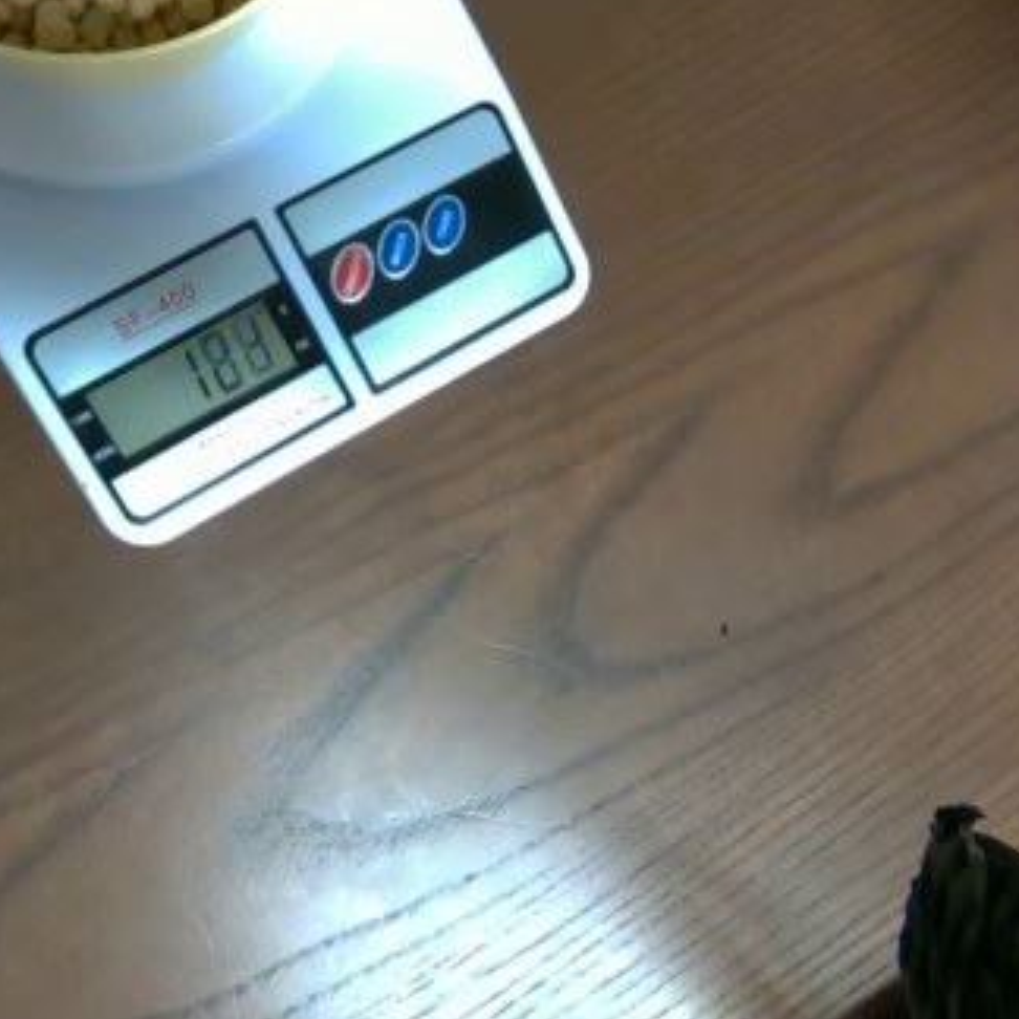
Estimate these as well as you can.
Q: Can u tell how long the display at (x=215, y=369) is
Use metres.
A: 0.052
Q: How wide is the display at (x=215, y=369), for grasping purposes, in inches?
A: 0.8
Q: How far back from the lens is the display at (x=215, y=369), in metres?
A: 0.270
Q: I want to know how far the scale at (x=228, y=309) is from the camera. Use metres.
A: 0.267
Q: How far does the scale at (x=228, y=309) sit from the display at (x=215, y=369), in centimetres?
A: 1.6
